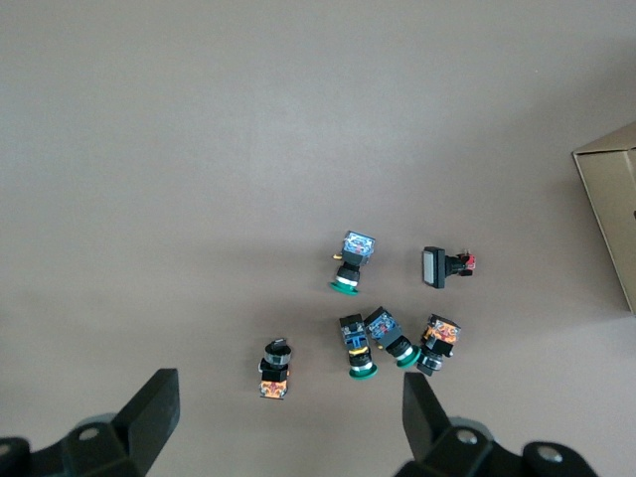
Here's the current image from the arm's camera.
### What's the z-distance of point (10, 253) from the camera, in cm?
~50.4 centimetres.

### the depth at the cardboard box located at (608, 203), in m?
~0.479 metres.

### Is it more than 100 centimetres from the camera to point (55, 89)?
Nope.

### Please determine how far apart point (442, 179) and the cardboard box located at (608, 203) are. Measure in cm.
~20.6 centimetres.

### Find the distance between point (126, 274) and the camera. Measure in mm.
~511 millimetres.

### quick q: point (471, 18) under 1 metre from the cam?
Yep.

